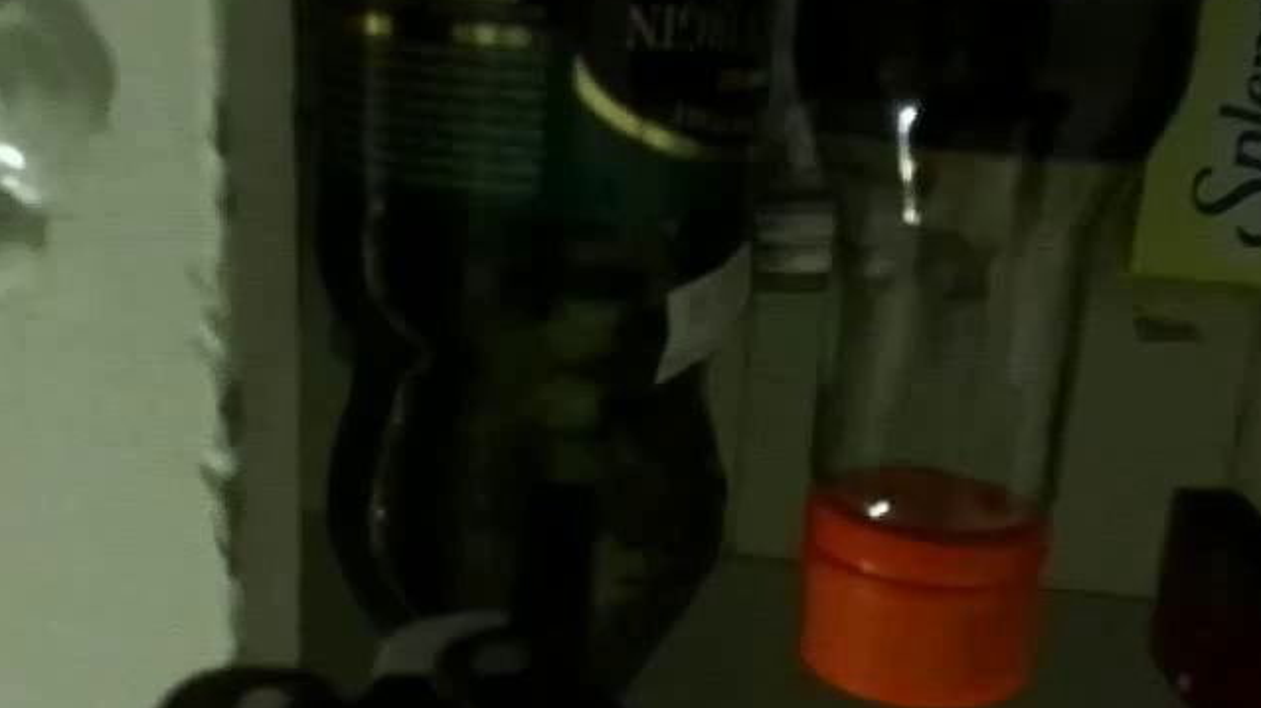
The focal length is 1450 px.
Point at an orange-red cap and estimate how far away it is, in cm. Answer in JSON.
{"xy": [924, 600], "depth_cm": 18.1}
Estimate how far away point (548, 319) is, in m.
0.201
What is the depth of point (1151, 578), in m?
0.516
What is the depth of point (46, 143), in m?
0.149
